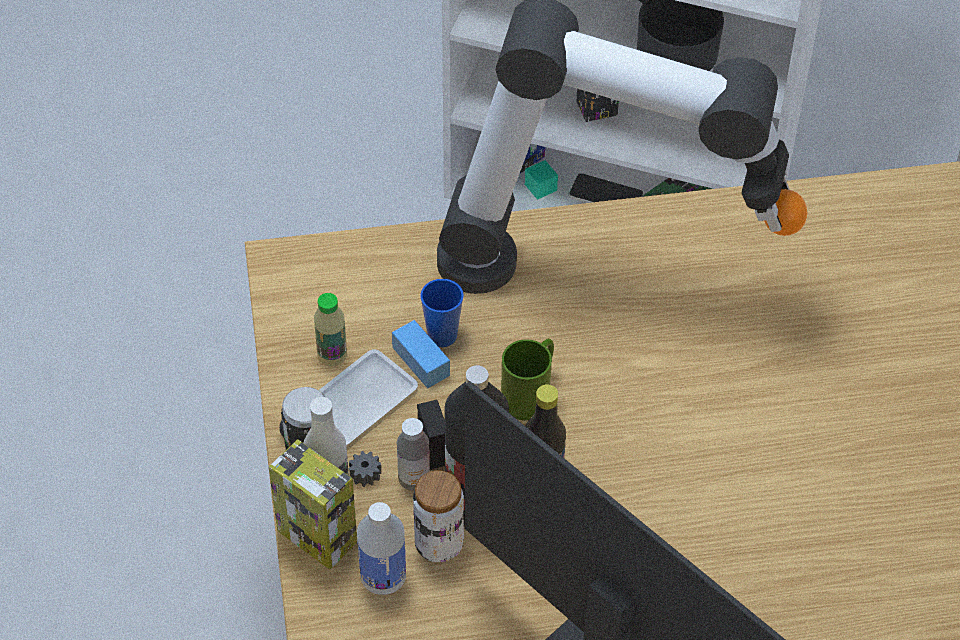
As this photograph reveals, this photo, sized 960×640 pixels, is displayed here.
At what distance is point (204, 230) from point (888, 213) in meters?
1.71

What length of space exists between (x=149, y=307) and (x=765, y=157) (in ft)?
5.98

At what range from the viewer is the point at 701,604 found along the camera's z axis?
7.574ft

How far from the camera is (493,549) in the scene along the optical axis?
8.771 ft

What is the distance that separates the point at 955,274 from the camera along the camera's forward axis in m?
3.12

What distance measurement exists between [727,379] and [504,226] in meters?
0.41

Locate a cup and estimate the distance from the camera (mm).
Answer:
(442,310), 3025 mm

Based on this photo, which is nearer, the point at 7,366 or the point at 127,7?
the point at 7,366

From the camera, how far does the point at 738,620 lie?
2.26 m

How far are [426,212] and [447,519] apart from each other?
1762mm

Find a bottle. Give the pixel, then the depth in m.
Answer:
[381,550], 2.662 m

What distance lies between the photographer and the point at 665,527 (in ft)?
9.27

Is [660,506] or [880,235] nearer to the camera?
[660,506]

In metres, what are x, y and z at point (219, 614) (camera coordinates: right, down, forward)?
(-0.499, 0.564, 3.748)

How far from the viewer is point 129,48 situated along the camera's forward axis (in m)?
4.69

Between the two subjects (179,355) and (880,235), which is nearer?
(880,235)

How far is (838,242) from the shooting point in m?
3.16

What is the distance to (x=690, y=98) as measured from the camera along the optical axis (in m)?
2.71

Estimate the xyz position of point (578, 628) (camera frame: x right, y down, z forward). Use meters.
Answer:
(0.136, 0.427, 2.712)
